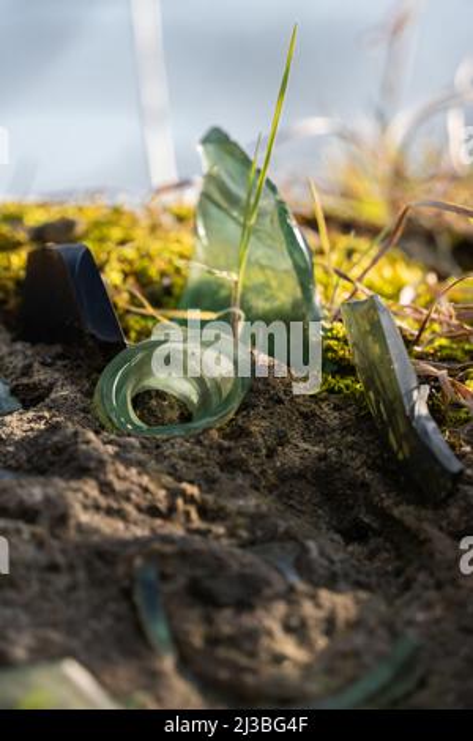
Camera distance of the sharp glass edge seen at (68, 298) (millimetres)? Tell me briefly.
=> The camera is 279 mm from the sharp glass edge seen at (68, 298).
Is the spot at (51, 539) out past 300 mm from the camera?
=> no
Between the spot at (84, 489) and the spot at (163, 412), which is further from where the shot was taken? Tell me briefly.
=> The farther one is the spot at (163, 412).
